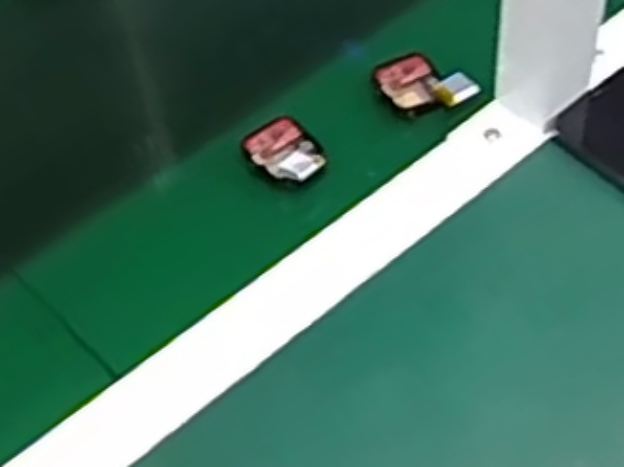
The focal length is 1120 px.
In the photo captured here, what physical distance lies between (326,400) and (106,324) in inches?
5.02

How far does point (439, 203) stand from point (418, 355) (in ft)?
0.358

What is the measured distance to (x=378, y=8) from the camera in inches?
42.45

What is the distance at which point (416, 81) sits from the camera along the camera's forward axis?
0.653 metres

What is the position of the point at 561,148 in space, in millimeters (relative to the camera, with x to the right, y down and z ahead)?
(138, -47, 614)

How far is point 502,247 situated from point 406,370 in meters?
0.081

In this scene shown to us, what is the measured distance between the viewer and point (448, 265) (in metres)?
0.551

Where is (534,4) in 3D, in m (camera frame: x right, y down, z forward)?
(0.116, -0.119, 0.583)

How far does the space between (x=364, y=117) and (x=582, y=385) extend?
0.692 ft

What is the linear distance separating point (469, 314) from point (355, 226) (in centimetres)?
10.5

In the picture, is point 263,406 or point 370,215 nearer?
point 263,406

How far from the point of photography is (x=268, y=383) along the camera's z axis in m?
0.528

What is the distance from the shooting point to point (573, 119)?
2.046 ft

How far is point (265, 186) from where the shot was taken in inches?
24.42

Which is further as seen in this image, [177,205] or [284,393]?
[177,205]

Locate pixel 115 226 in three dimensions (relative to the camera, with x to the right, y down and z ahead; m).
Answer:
(-0.106, -0.003, 0.616)

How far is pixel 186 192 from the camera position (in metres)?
0.620

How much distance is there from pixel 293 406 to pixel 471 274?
0.359 ft

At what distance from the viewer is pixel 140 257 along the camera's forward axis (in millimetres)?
600

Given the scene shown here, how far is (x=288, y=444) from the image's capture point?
512 mm
